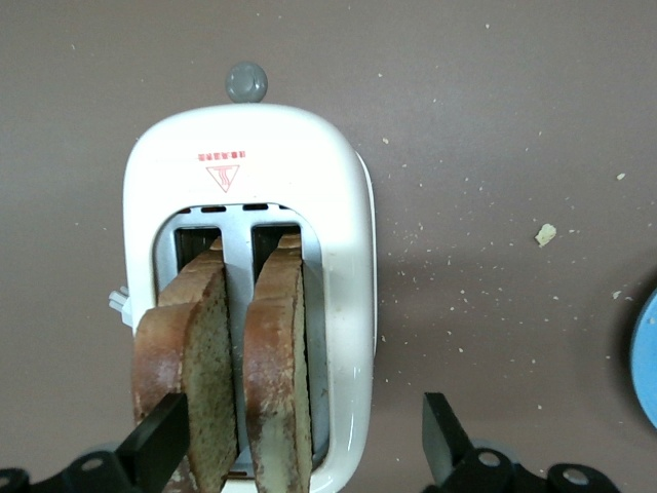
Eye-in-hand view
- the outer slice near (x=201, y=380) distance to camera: 7 in
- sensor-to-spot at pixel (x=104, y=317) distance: 15 in
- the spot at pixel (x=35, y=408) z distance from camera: 16 in
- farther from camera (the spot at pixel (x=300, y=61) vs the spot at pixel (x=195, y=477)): The spot at pixel (x=300, y=61)
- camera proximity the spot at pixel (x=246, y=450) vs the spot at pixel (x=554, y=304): The spot at pixel (x=246, y=450)
